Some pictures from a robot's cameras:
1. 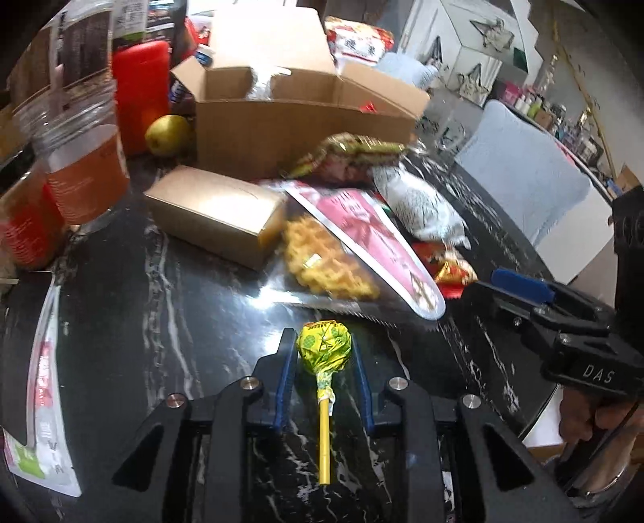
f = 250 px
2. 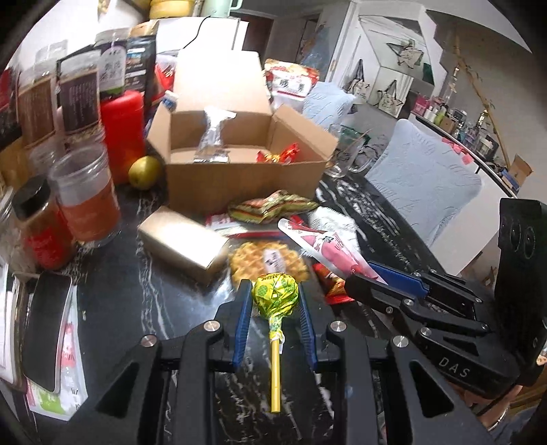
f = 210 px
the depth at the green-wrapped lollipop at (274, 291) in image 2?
10.6 cm
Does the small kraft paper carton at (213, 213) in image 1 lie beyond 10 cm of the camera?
yes
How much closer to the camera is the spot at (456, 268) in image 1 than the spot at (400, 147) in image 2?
52.4 cm
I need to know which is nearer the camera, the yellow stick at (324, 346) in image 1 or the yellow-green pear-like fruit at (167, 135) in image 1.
the yellow stick
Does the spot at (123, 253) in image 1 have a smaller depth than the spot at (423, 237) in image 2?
yes
